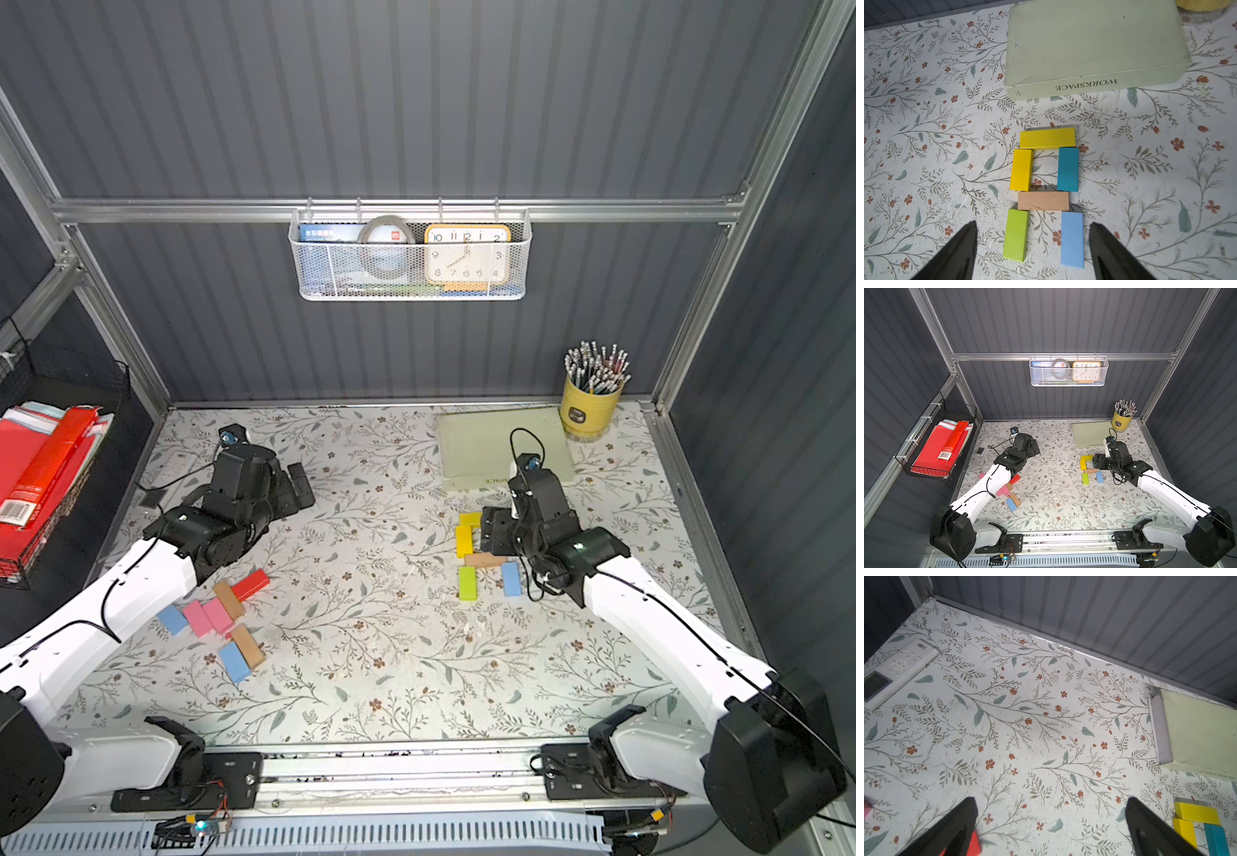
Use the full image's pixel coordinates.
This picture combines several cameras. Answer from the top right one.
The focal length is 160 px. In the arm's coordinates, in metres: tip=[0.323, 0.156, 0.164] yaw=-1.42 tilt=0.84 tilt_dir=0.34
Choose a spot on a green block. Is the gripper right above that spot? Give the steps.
Green block: pixel (1016, 234)
Going straight down, the gripper lands at: (1058, 216)
Gap right in the image ≈ -0.059 m
Gap up in the image ≈ -0.023 m
Image right, in the arm's axes = (cos(yaw), sin(yaw)) = (cos(-1.42), sin(-1.42)) = (0.150, -0.989)
Image up, in the arm's axes = (-sin(yaw), cos(yaw)) = (0.989, 0.150)
Move = gap right * image right + gap up * image up = -0.059 * (0.150, -0.989) + (-0.023) * (0.989, 0.150) = (-0.032, 0.055) m
Goal = tip + move = (0.323, 0.156) + (-0.032, 0.055) = (0.291, 0.211) m
Length of the move = sqrt((-0.032)^2 + 0.055^2) = 0.064 m
Lined up (within 0.02 m)? 0.064 >= 0.02, so no
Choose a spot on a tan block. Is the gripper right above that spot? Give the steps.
Tan block: pixel (1043, 201)
Going straight down, the gripper lands at: (1058, 216)
Gap right in the image ≈ -0.019 m
Gap up in the image ≈ 0.019 m
Image right, in the arm's axes = (cos(yaw), sin(yaw)) = (cos(-1.42), sin(-1.42)) = (0.150, -0.989)
Image up, in the arm's axes = (-sin(yaw), cos(yaw)) = (0.989, 0.150)
Move = gap right * image right + gap up * image up = -0.019 * (0.150, -0.989) + 0.019 * (0.989, 0.150) = (0.016, 0.022) m
Goal = tip + move = (0.323, 0.156) + (0.016, 0.022) = (0.339, 0.178) m
Length of the move = sqrt(0.016^2 + 0.022^2) = 0.027 m
Lined up (within 0.02 m)? 0.027 >= 0.02, so no
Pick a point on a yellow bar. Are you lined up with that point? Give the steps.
Yellow bar: pixel (1047, 137)
Going straight down, the gripper lands at: (1058, 216)
Gap right in the image ≈ -0.011 m
Gap up in the image ≈ 0.110 m
Image right, in the arm's axes = (cos(yaw), sin(yaw)) = (cos(-1.42), sin(-1.42)) = (0.150, -0.989)
Image up, in the arm's axes = (-sin(yaw), cos(yaw)) = (0.989, 0.150)
Move = gap right * image right + gap up * image up = -0.011 * (0.150, -0.989) + 0.110 * (0.989, 0.150) = (0.107, 0.027) m
Goal = tip + move = (0.323, 0.156) + (0.107, 0.027) = (0.430, 0.183) m
Length of the move = sqrt(0.107^2 + 0.027^2) = 0.110 m
Lined up (within 0.02 m)? 0.110 >= 0.02, so no
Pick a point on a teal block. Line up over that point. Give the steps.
Teal block: pixel (1068, 168)
Going straight down, the gripper lands at: (1058, 216)
Gap right in the image ≈ 0.019 m
Gap up in the image ≈ 0.062 m
Image right, in the arm's axes = (cos(yaw), sin(yaw)) = (cos(-1.42), sin(-1.42)) = (0.150, -0.989)
Image up, in the arm's axes = (-sin(yaw), cos(yaw)) = (0.989, 0.150)
Move = gap right * image right + gap up * image up = 0.019 * (0.150, -0.989) + 0.062 * (0.989, 0.150) = (0.064, -0.009) m
Goal = tip + move = (0.323, 0.156) + (0.064, -0.009) = (0.387, 0.147) m
Length of the move = sqrt(0.064^2 + (-0.009)^2) = 0.065 m
Lined up to begin with (within 0.02 m)? 0.065 >= 0.02, so no
